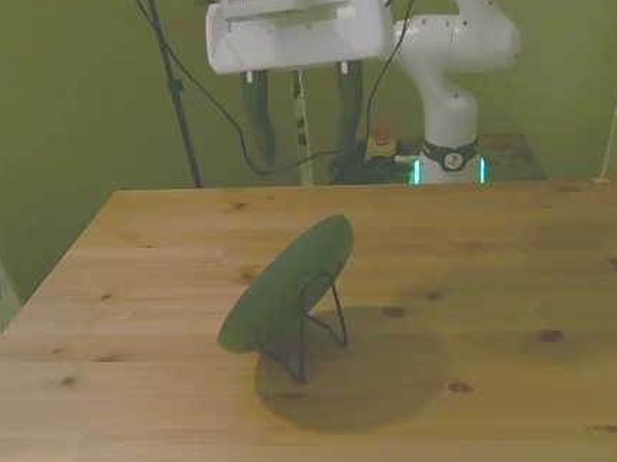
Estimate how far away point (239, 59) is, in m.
0.577
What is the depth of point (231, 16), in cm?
57.4
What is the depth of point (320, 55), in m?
0.543
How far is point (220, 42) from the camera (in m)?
0.581
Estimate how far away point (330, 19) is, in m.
0.532
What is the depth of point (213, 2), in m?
0.567
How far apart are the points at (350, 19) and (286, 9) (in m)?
0.071
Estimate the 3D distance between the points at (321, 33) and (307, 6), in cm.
3.1
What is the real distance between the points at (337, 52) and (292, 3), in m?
0.068
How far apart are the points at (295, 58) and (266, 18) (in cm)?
5.2
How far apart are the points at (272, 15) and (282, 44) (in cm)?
3.1
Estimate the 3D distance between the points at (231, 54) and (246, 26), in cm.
3.2
